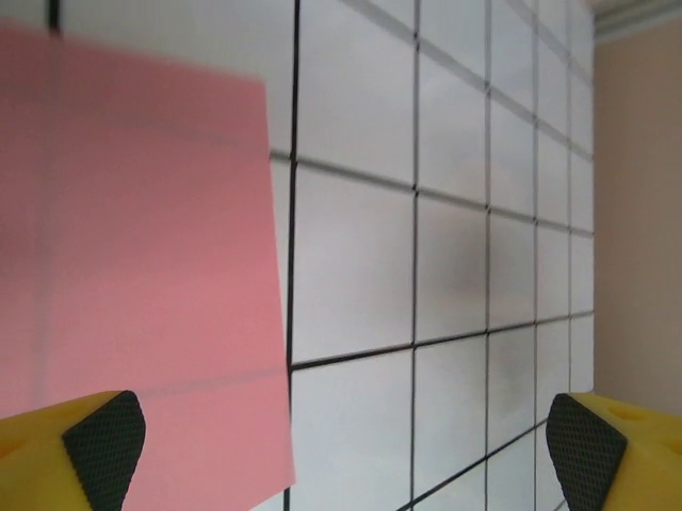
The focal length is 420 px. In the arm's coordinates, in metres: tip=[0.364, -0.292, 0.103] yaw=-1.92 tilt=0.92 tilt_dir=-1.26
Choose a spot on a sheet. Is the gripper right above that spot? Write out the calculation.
Sheet: pixel (139, 234)
Spot straight below the gripper: (165, 355)
Error right in the image ~ -0.011 m
Error up in the image ~ 0.046 m
Image right, in the arm's axes = (cos(yaw), sin(yaw)) = (cos(-1.92), sin(-1.92)) = (-0.342, -0.940)
Image up, in the arm's axes = (-sin(yaw), cos(yaw)) = (0.940, -0.342)
Move = error right * image right + error up * image up = -0.011 * (-0.342, -0.940) + 0.046 * (0.940, -0.342) = (0.047, -0.005) m
New position = tip + move = (0.364, -0.292) + (0.047, -0.005) = (0.411, -0.297) m
Distance to move = sqrt(0.047**2 + (-0.005)**2) = 0.047 m
Lined up (within 0.02 m)? 0.047 >= 0.02, so no
